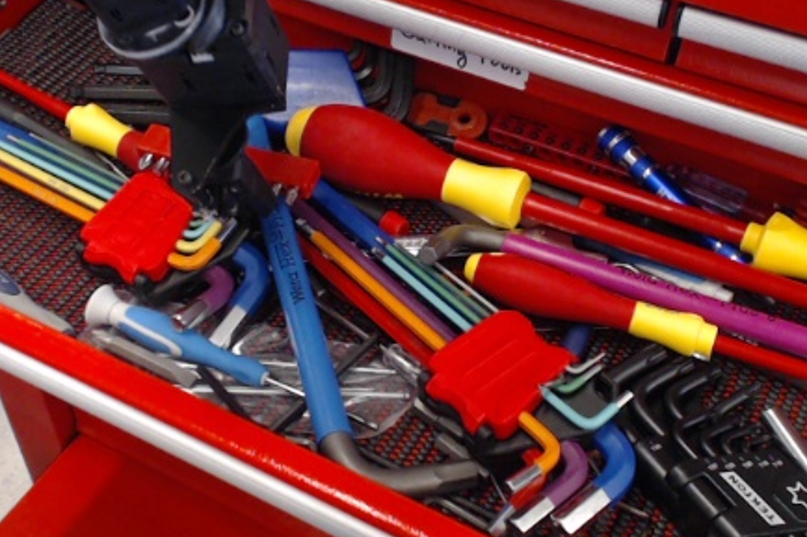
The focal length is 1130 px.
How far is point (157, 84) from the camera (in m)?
0.414
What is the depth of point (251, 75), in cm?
40.6
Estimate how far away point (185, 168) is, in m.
0.418
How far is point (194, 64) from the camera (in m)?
0.401
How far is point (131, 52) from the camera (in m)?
0.388
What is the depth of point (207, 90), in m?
0.417
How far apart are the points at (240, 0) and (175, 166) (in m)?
0.069
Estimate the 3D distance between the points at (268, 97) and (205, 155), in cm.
3.2
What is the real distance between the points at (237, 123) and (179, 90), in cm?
2.4
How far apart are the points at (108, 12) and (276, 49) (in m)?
0.065
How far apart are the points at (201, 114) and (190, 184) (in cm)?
3.0
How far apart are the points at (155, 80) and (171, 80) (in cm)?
0.6
